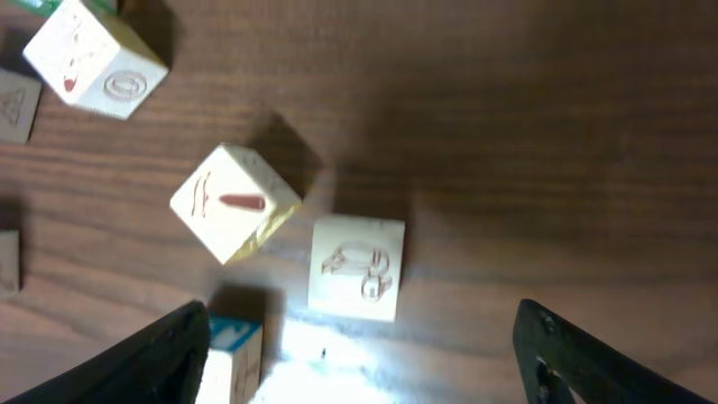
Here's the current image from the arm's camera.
What's the camera depth reading for the squared-up cube near x=357, y=269?

approx. 12.1 cm

Judging by the image, how wide do you think the squared-up cube near x=357, y=269 is?

approx. 3.0 cm

Estimate the distance that separates the tilted cube near x=236, y=202 and the squared-up cube near x=357, y=269.

approx. 4.8 cm

